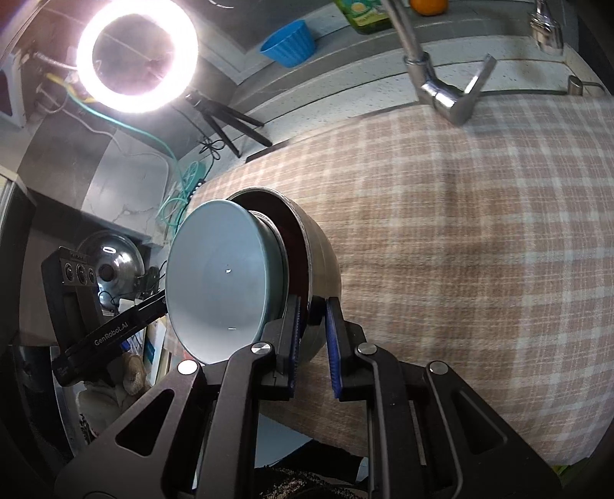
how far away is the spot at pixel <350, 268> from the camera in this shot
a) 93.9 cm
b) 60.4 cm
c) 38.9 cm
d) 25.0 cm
d)
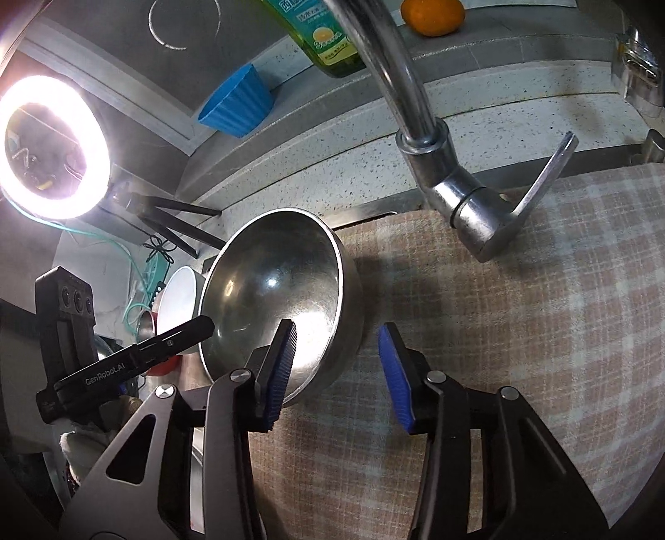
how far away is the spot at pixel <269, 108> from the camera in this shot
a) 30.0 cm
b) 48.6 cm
a)
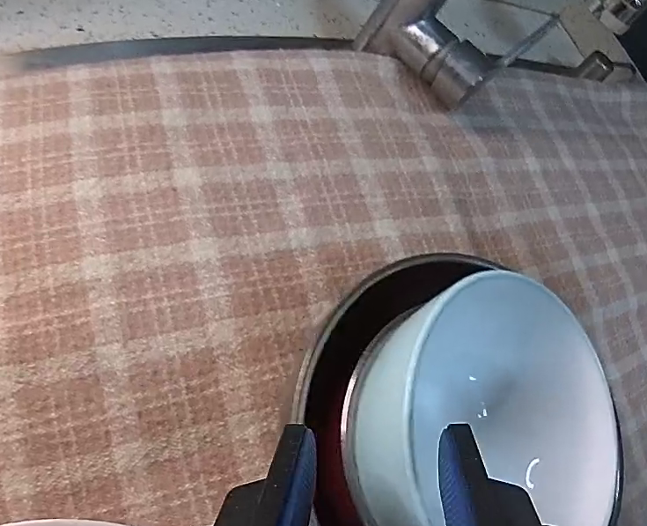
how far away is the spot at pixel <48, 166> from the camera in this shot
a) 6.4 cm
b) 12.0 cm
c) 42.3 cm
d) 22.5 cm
d)
